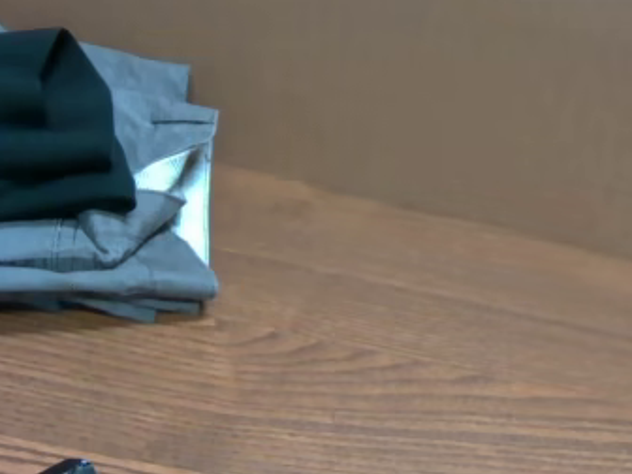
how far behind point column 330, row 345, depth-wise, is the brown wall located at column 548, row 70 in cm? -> 14
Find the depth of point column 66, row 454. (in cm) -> 29
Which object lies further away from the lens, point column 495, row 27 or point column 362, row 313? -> point column 495, row 27
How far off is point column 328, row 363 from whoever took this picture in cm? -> 38
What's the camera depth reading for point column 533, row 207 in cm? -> 59
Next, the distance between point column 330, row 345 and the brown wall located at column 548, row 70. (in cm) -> 32
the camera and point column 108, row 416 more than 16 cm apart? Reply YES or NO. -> YES
